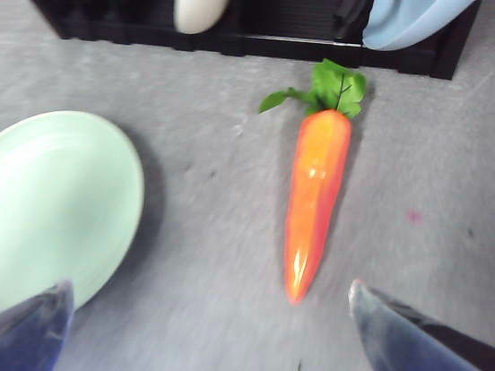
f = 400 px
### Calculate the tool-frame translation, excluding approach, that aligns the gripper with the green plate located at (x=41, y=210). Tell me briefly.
You'd move 15.9 cm left and 5.9 cm down.

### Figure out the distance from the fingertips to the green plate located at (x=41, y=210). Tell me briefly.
The fingertips are 28.9 cm from the green plate.

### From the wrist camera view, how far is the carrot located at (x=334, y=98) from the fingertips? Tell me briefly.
23.3 cm away.

